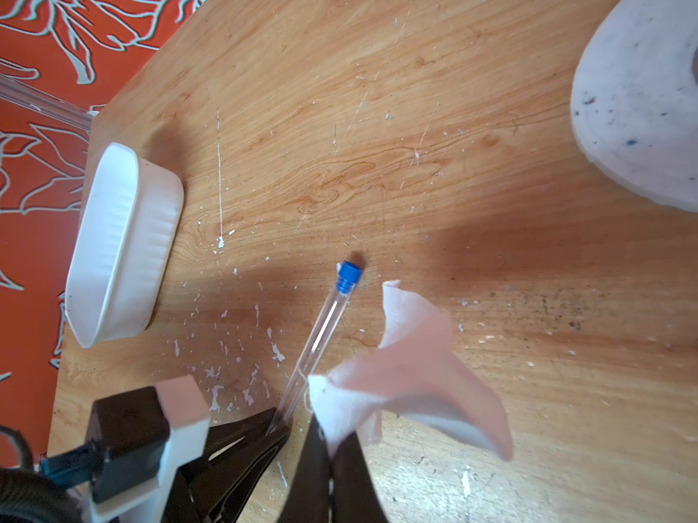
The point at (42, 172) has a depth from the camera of 64 cm.
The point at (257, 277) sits 29 cm from the camera.
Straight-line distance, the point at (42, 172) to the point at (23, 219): 12 cm.
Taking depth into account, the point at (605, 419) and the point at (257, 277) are 26 cm apart.
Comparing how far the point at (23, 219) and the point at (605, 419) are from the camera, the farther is the point at (23, 219).
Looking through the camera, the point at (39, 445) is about 59 cm away.
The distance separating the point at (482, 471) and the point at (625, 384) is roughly 8 cm.
